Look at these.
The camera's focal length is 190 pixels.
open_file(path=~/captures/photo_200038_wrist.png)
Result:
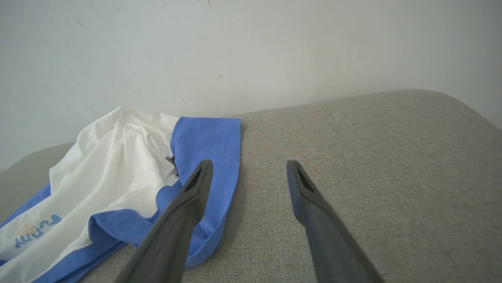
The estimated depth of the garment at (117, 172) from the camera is 27 cm.
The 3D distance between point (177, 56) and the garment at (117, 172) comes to 30 cm.
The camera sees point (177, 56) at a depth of 45 cm.
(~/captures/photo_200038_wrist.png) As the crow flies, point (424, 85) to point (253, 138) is 44 cm.
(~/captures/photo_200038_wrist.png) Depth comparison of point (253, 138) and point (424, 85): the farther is point (424, 85).
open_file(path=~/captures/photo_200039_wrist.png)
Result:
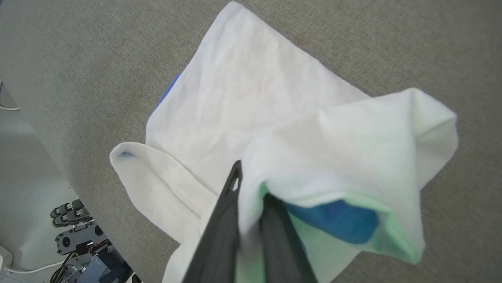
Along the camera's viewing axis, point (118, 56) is 20 cm out.
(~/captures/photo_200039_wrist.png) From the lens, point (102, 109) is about 21 cm away.
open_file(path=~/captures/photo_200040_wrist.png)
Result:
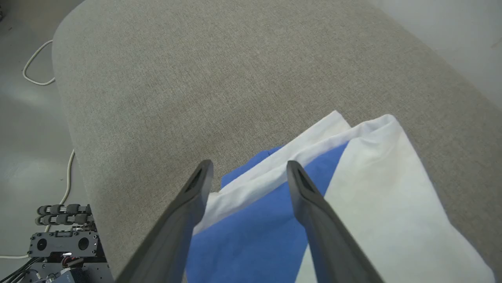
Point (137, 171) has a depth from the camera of 21 cm.
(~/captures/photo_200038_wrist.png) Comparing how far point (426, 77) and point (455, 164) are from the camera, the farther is point (426, 77).
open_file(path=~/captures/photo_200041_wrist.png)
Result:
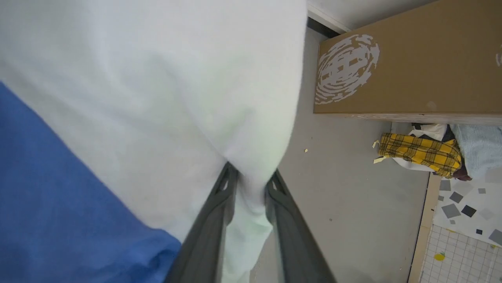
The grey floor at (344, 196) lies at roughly 79 cm from the camera.
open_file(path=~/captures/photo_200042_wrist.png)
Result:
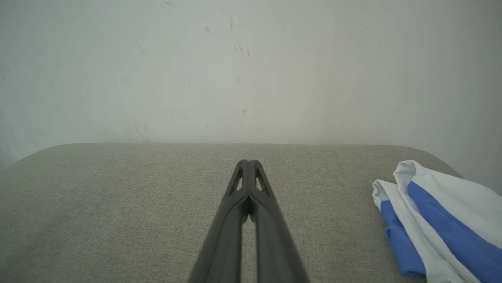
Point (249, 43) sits 47 cm from the camera.
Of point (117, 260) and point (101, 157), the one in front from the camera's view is point (117, 260).
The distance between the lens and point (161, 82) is 57 cm.
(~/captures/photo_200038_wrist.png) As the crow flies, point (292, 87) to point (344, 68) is 12 cm.
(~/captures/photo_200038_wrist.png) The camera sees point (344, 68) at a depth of 43 cm.
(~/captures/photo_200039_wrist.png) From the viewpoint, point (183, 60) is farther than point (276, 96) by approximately 3 cm.
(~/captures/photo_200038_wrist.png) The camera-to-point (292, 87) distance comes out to 48 cm.
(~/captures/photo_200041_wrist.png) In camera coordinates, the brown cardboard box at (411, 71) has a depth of 43 cm.
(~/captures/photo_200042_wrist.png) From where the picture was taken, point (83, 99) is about 65 cm away.
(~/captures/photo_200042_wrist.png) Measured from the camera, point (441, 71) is 42 cm away.
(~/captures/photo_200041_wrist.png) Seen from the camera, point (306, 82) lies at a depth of 65 cm.
